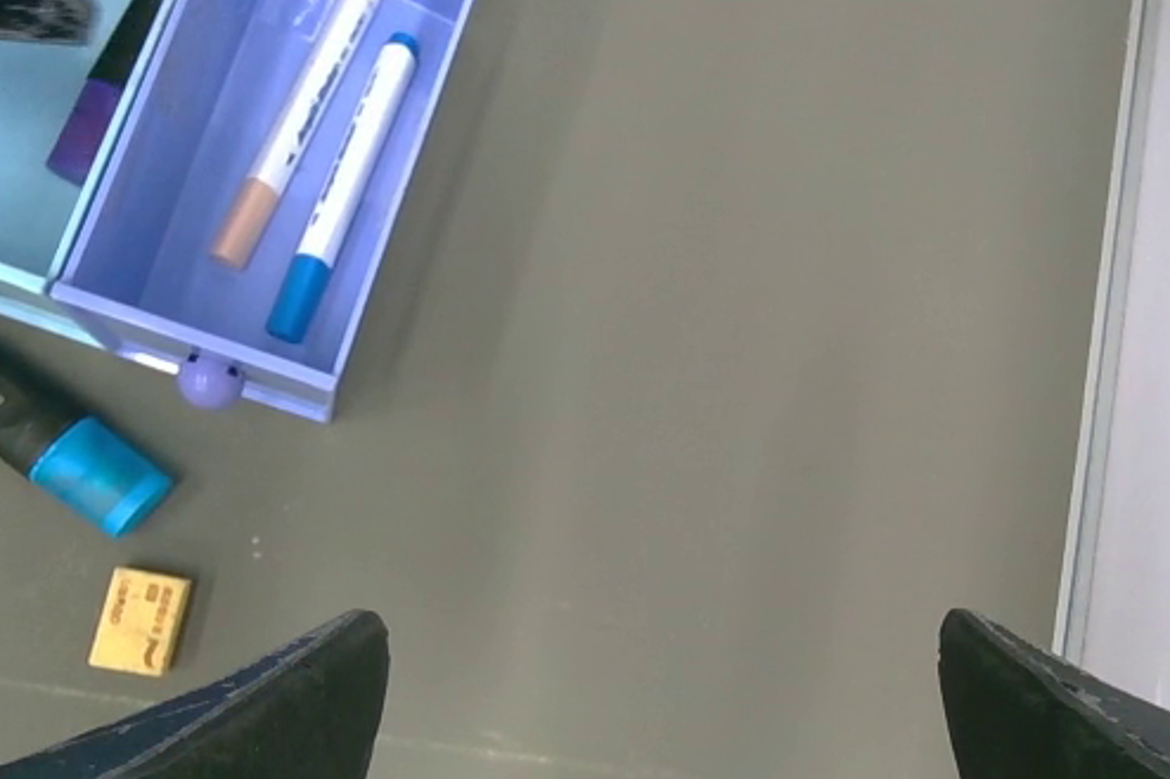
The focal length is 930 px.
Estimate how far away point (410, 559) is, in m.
0.342
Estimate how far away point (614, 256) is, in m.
0.376
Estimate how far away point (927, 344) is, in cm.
42.3
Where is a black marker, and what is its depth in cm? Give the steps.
Pixel: (24, 417)
Edge pixels: (7, 463), (61, 391)
Span in the image = √((61 − 7)² + (463 − 391)²) = 90 px
Physical span ≈ 2.8 cm
Distance = focal length × physical span / span in the image = 930 × 2.8 / 90 = 28.9 cm
